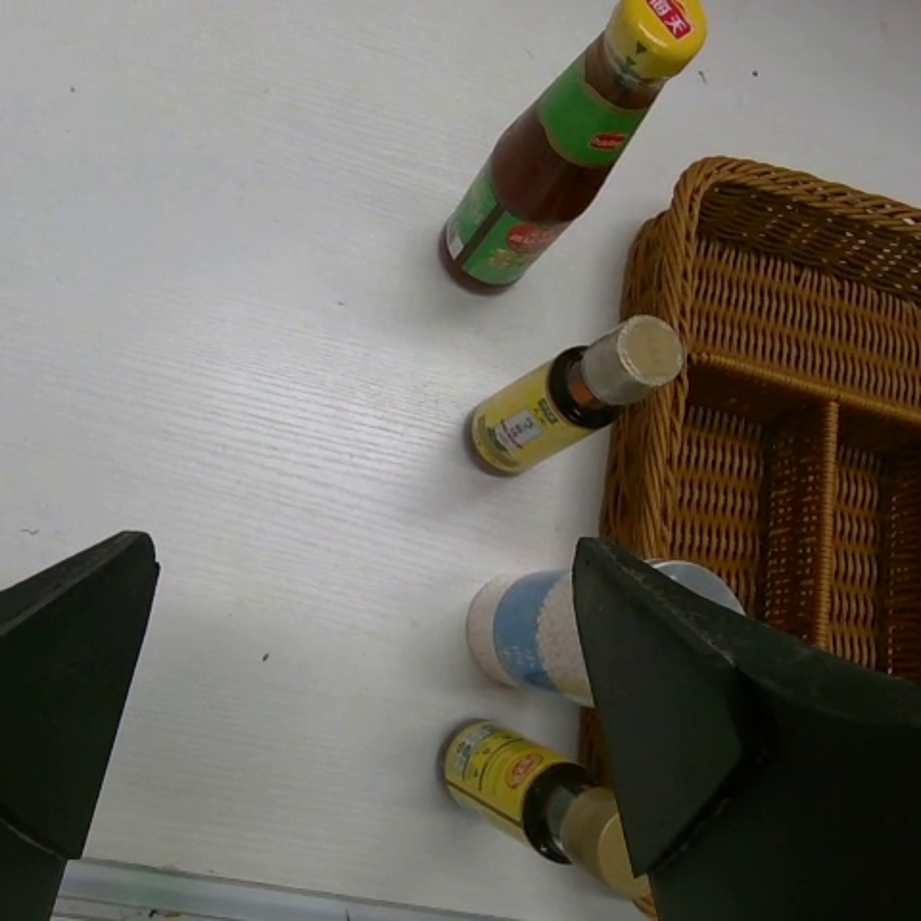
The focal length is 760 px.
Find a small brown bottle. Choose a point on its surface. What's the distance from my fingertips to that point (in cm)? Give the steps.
Where the fingertips would meet: pixel (359, 552), depth ≈ 14.9 cm
Small brown bottle: pixel (574, 394), depth ≈ 30.7 cm
Forward = object depth − fingertip depth = 30.7 − 14.9 = 15.8 cm
Right of the fingertips ≈ 8.2 cm
Down from the fingertips ≈ -4.7 cm
Straight-line distance = √(forward² + right² + down²) = √(15.8² + 8.2² + (-4.7)²) = 18.4 cm
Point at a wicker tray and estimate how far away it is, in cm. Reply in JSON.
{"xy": [826, 459], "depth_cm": 39.9}
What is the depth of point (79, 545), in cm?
36.2
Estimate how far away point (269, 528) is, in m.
0.383
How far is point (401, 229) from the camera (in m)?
0.430
